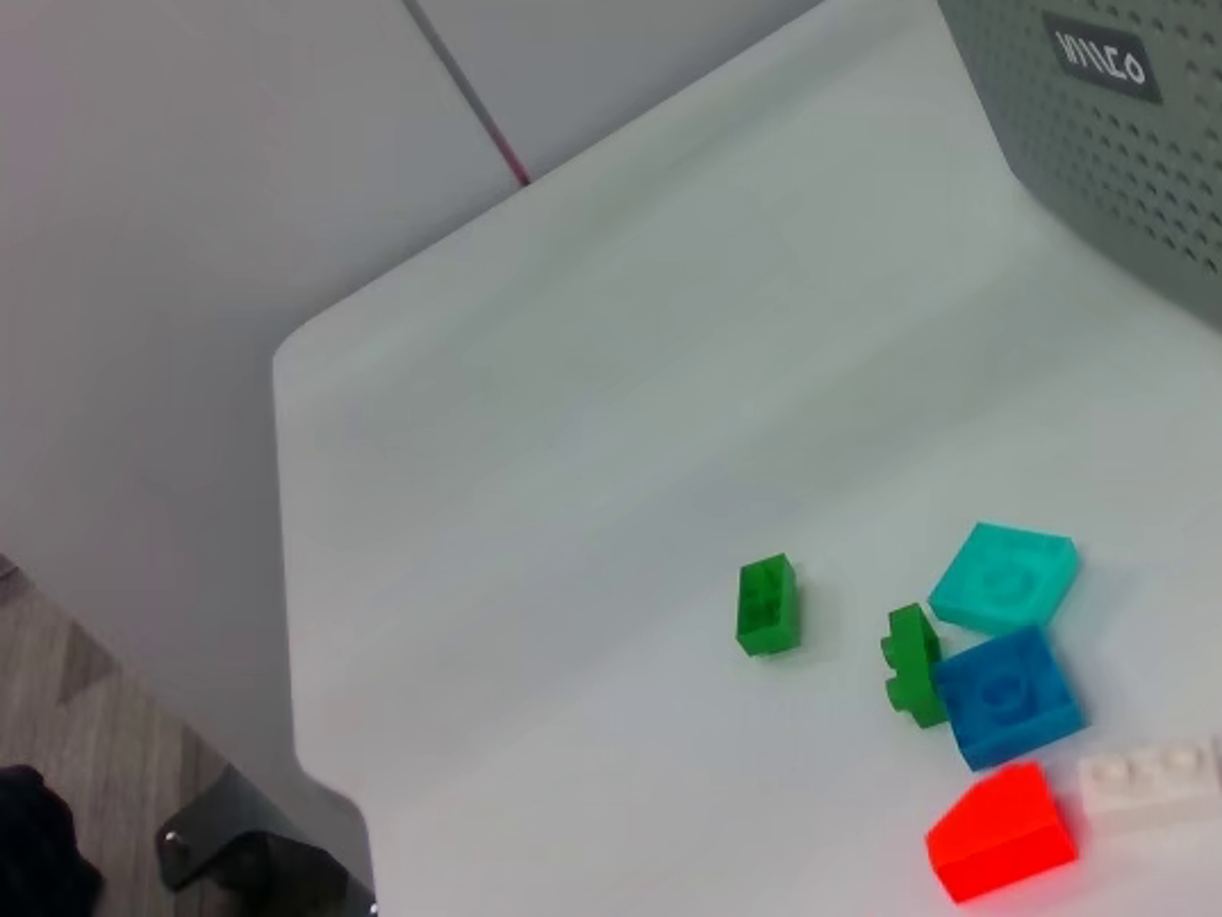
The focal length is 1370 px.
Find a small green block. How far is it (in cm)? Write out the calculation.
Position in the image: (765, 585)
Edge pixels: (738, 604), (797, 604)
Size in pixels = 797 − 738 = 59 px
Actual size ≈ 1.9 cm
Distance from the camera = focal length × actual size ÷ size in pixels = 1370 × 1.9 ÷ 59 = 44.1 cm
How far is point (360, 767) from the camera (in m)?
0.48
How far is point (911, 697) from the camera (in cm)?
37.1
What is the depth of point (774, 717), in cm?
40.6
